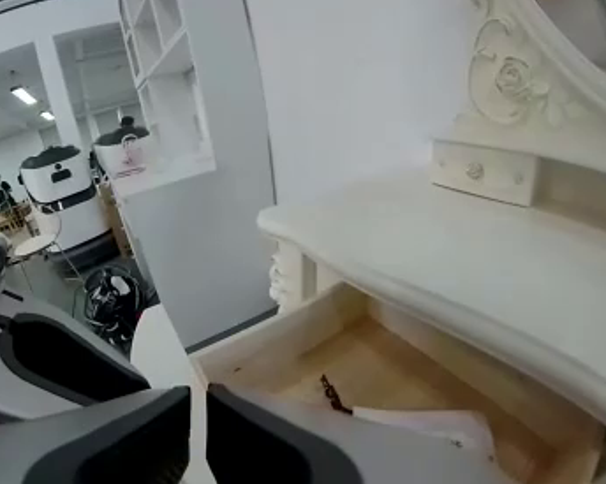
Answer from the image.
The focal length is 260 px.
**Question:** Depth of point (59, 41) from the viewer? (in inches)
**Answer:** 65.9 inches.

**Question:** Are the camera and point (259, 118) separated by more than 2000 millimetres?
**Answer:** No.

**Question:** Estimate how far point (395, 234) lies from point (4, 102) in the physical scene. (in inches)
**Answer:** 198.2 inches.

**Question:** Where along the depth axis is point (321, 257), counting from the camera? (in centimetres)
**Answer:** 31.1 centimetres.

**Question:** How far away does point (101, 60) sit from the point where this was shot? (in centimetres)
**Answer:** 274.4 centimetres.

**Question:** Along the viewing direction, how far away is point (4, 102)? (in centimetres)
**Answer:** 203.1 centimetres.

